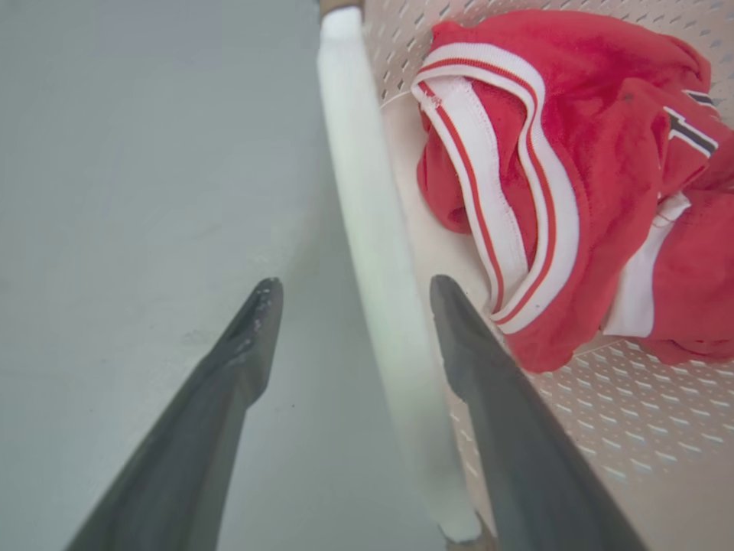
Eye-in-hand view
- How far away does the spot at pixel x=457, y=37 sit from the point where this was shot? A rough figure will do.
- Approximately 7 inches.
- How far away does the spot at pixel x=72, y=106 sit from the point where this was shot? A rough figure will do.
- Approximately 9 inches.
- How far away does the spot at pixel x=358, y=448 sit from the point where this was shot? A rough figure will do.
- Approximately 10 inches.
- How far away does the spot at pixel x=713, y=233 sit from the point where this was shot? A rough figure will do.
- Approximately 7 inches.
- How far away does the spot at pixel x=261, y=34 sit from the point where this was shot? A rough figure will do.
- Approximately 9 inches.
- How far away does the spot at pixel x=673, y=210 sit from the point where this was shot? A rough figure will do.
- Approximately 7 inches.
